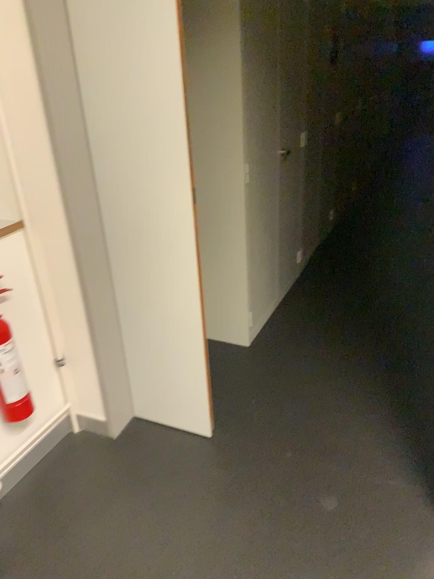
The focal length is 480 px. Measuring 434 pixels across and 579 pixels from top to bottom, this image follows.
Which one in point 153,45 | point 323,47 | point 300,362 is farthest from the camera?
point 323,47

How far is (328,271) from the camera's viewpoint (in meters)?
3.52

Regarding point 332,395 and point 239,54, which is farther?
point 332,395

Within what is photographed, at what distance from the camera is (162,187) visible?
5.37 feet

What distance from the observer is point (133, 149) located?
162cm

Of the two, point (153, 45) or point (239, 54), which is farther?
point (239, 54)

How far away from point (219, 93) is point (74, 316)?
1.16m

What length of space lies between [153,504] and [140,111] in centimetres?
137

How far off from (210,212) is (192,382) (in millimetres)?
894

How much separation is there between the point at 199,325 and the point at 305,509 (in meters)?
0.75

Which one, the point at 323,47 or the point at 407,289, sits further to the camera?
the point at 323,47

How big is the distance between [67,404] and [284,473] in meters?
0.96

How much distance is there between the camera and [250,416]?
2.15 metres

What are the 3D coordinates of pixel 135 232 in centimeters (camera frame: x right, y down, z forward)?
(-29, -18, 176)

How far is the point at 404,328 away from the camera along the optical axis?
274 cm

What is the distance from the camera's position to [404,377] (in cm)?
234

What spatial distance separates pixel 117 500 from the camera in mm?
1777

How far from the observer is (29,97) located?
155cm

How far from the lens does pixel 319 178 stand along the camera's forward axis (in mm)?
3762

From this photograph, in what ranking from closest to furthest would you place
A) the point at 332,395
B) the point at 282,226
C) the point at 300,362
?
the point at 332,395
the point at 300,362
the point at 282,226

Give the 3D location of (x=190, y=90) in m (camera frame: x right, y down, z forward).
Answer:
(-0.12, -0.88, 2.20)

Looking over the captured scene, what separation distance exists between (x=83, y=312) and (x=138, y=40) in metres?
0.97

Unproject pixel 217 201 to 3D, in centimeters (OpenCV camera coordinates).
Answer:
(0, -40, 238)
